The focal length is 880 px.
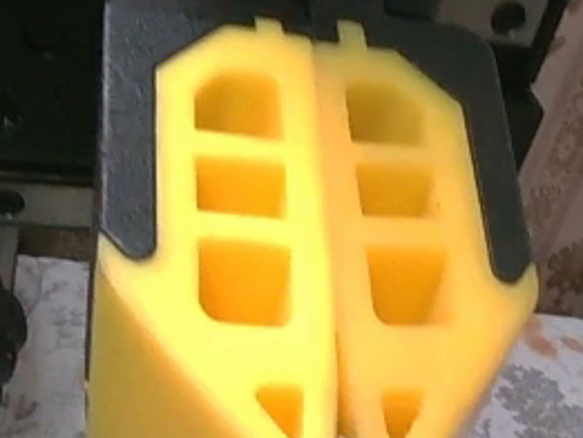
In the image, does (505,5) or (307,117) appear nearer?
(307,117)

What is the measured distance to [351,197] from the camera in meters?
0.101

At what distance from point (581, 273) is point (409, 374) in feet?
2.858

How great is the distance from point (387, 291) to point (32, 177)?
7.7 cm

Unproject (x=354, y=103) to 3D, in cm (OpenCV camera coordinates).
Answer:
(0.8, -1.4, 11.3)

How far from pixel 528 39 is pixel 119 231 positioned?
0.091m

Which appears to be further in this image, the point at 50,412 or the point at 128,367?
the point at 50,412

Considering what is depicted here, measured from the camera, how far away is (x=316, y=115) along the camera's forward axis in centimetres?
10.6

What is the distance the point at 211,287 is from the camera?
97 millimetres

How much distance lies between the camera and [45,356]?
23.45 inches

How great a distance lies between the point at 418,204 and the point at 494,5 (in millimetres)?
56

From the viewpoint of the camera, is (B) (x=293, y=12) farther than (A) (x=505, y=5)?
No

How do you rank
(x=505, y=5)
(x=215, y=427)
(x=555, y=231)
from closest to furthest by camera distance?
(x=215, y=427) → (x=505, y=5) → (x=555, y=231)

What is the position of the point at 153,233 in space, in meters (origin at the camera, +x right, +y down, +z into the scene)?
(-0.014, 0.002, 0.092)

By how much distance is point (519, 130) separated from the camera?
0.157 meters

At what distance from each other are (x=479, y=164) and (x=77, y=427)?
0.482 meters

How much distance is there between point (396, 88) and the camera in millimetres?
112

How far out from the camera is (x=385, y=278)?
0.101 m

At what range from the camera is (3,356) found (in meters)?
0.415

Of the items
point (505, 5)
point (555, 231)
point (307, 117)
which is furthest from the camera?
point (555, 231)

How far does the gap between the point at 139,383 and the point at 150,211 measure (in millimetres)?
18

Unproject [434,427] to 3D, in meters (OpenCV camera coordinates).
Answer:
(0.015, 0.022, 0.088)

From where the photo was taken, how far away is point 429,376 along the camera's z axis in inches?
3.58
